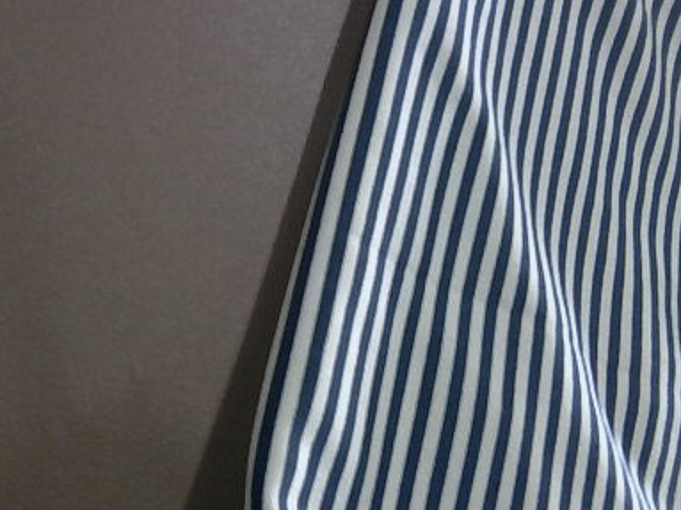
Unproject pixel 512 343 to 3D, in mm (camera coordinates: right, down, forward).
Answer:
(38, 20, 188)

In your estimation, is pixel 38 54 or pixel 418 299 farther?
pixel 418 299

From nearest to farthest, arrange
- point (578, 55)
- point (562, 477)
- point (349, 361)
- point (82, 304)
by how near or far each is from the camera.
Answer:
point (82, 304) → point (349, 361) → point (562, 477) → point (578, 55)

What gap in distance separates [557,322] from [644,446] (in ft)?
0.143

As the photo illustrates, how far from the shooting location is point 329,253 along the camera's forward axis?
0.172 meters

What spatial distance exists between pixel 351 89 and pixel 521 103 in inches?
1.92

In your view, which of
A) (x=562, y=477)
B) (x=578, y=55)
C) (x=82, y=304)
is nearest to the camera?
(x=82, y=304)

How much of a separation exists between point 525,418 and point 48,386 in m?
0.104

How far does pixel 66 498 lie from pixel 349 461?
5.5 cm

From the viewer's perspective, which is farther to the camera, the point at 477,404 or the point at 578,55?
the point at 578,55

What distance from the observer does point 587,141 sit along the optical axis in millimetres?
219

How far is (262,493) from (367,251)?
0.180 feet

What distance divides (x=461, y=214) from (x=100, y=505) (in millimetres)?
98

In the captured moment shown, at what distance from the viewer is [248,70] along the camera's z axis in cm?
17.2

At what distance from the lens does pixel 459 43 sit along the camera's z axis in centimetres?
19.6

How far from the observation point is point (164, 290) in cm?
15.5

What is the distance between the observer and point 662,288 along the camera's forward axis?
0.736 feet

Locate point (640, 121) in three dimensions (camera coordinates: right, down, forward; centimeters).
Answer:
(8.1, -3.6, 23.1)

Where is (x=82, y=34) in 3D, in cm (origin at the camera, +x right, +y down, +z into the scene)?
(-4.9, -4.2, 15.5)

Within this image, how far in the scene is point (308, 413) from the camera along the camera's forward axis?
16.2 cm

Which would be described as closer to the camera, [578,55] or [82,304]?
[82,304]

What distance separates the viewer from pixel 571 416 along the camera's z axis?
193 mm

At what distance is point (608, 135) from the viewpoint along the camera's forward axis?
0.224m
